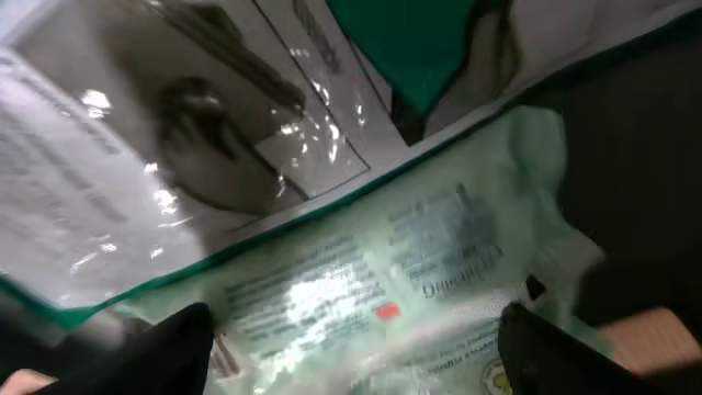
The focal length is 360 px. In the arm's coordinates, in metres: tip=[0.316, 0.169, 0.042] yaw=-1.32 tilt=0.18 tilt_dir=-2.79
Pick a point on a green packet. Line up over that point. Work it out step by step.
Green packet: pixel (357, 280)
Where the gripper would land: (350, 323)
Gap right in the image: about 0.002 m
Gap up in the image: about 0.014 m
Image right, in the arm's axes = (cos(yaw), sin(yaw)) = (cos(-1.32), sin(-1.32)) = (0.248, -0.969)
Image up, in the arm's axes = (-sin(yaw), cos(yaw)) = (0.969, 0.248)
Move = gap right * image right + gap up * image up = 0.002 * (0.248, -0.969) + 0.014 * (0.969, 0.248) = (0.014, 0.002) m
Target = tip + move = (0.316, 0.169) + (0.014, 0.002) = (0.330, 0.171) m
Distance to move = sqrt(0.014^2 + 0.002^2) = 0.014 m
Lined up before moving (within 0.02 m)? 0.014 < 0.02, so yes
